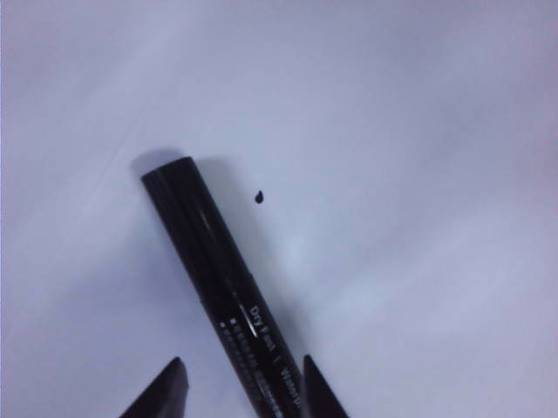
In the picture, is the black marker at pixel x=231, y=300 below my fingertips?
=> no
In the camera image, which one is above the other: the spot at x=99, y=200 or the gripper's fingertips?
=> the spot at x=99, y=200
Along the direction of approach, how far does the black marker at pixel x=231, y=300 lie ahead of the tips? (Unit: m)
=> 0.017m
